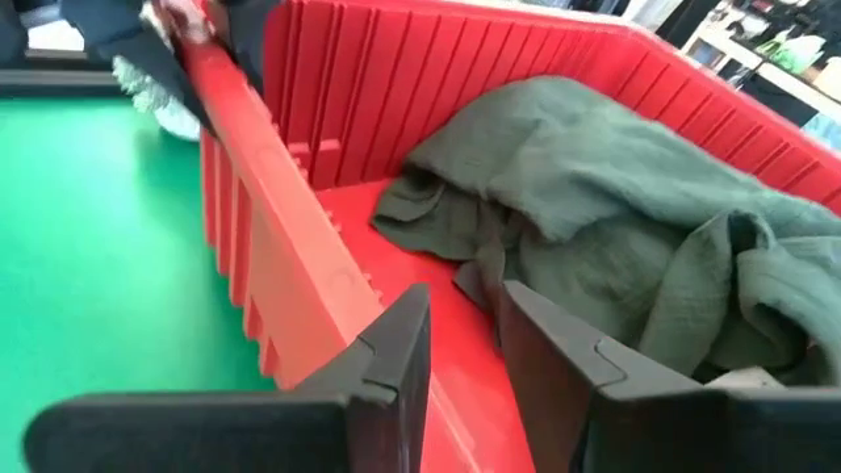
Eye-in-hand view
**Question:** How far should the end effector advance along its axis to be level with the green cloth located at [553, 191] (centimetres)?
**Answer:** Close to 22.3 centimetres.

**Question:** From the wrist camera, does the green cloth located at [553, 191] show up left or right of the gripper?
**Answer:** Confirmed: right.

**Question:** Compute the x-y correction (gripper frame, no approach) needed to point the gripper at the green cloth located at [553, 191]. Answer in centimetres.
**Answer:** Shift 9.5 centimetres to the right and 2.8 centimetres down.

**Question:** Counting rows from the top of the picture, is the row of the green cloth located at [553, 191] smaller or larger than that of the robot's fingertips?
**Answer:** The row number is smaller for the green cloth located at [553, 191].

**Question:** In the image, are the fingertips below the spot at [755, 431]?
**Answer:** No.

